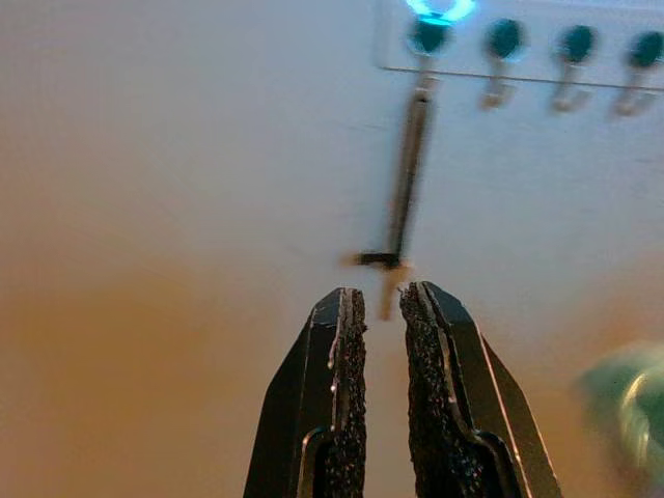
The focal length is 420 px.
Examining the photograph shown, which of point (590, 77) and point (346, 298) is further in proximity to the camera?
point (590, 77)

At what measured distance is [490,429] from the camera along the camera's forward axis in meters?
0.064

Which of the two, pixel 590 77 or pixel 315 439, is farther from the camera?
pixel 590 77

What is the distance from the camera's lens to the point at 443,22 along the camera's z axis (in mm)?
211

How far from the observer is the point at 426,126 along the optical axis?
0.757ft

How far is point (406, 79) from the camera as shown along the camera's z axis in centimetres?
22.2

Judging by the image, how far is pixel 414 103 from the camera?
226 millimetres

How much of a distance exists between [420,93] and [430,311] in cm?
16.6

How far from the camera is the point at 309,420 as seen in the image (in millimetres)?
66

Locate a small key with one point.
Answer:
[390,292]

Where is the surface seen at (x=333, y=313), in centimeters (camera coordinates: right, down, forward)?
(0.0, 1.4, 9.1)

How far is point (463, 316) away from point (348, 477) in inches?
1.49

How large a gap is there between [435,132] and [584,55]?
0.087 meters

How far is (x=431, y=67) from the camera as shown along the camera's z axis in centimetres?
22.0

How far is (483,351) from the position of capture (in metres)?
0.077

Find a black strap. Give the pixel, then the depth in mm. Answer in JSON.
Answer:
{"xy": [408, 175], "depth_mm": 240}

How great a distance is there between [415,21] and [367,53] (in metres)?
0.028

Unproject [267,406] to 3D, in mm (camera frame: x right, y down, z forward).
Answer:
(-12, 28, 74)

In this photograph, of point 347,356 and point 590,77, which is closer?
point 347,356
